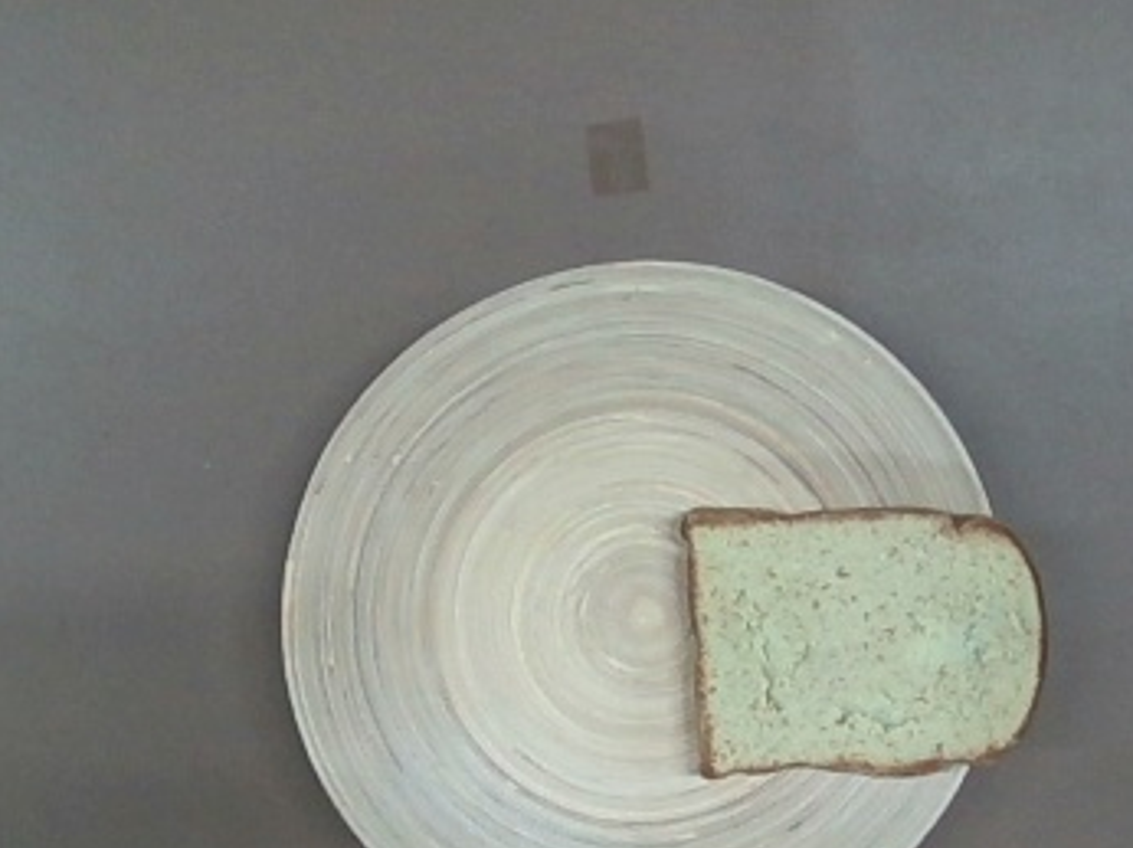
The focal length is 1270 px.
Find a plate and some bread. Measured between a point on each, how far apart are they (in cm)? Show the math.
Plate: pixel (473, 636), depth ~ 55.7 cm
Bread: pixel (862, 643), depth ~ 52.1 cm
Gap in the image plane ~ 16.3 cm
Depth gap = 55.7 - 52.1 = 3.6 cm
Distance = sqrt(gap in the image plane**2 + depth gap**2) = sqrt(16.3**2 + 3.6**2) = 16.7 cm
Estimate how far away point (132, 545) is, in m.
0.566
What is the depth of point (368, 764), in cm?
54.7
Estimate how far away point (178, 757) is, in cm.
58.2
